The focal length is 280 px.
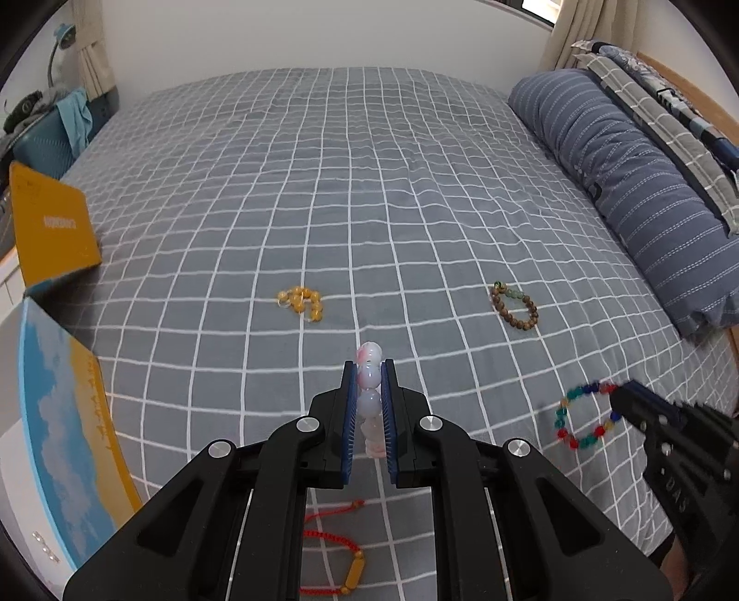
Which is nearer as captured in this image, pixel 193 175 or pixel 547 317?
pixel 547 317

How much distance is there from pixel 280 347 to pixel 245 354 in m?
0.03

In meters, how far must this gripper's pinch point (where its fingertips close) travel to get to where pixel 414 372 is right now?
0.12

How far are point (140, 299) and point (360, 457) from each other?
0.28 metres

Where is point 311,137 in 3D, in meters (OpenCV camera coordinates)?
(-0.111, -0.332, 0.490)

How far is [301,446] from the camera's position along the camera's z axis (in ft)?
0.21

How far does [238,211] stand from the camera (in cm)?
34.3

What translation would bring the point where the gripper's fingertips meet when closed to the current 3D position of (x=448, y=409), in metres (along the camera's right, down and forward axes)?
(0.068, 0.053, 0.087)

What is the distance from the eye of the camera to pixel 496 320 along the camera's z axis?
27.1 centimetres

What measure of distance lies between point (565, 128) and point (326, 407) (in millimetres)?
822

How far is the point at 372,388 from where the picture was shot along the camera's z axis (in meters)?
0.12

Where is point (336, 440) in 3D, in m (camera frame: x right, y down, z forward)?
(-0.008, 0.037, 0.070)

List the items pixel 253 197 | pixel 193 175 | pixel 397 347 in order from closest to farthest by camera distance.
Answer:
pixel 397 347 < pixel 253 197 < pixel 193 175

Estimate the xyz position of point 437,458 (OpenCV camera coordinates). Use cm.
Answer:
(1.8, 4.0, 6.4)

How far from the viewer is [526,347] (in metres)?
0.26

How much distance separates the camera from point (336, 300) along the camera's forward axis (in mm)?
273

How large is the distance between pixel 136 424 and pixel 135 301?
14.1 centimetres

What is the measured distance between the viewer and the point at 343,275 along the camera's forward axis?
0.961 feet

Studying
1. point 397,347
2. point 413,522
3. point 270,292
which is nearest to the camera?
point 413,522

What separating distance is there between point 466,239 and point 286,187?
0.27m

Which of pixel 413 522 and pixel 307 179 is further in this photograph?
pixel 307 179

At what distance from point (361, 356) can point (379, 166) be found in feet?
1.33

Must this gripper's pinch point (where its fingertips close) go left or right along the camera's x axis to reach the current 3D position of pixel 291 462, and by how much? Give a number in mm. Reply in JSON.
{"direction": "left", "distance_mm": 18}

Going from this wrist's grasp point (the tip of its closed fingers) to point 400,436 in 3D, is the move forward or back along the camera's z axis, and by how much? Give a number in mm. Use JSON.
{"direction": "back", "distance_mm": 60}

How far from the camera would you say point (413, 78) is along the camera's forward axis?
68.2cm

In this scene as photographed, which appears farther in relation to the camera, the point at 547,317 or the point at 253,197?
the point at 253,197

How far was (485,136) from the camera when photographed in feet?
1.96
